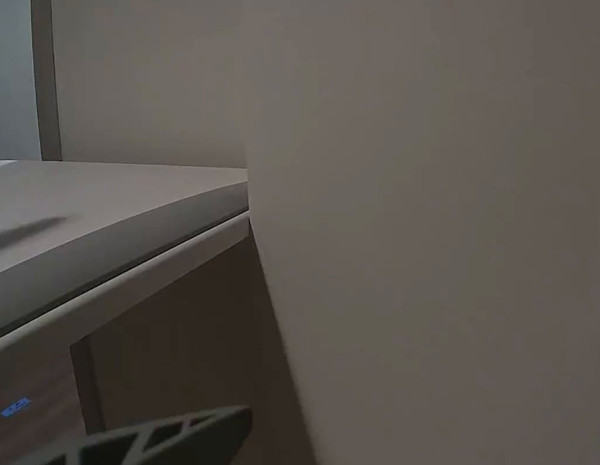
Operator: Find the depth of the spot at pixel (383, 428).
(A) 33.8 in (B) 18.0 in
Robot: (B)
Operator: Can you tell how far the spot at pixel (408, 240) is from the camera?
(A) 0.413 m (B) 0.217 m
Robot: (A)
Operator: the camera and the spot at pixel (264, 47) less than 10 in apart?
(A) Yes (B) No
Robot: (B)
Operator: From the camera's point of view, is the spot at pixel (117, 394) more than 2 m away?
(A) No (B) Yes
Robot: (A)
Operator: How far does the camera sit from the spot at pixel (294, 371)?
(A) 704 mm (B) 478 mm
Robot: (B)
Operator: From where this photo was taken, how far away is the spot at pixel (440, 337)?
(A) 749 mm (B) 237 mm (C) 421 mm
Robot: (C)
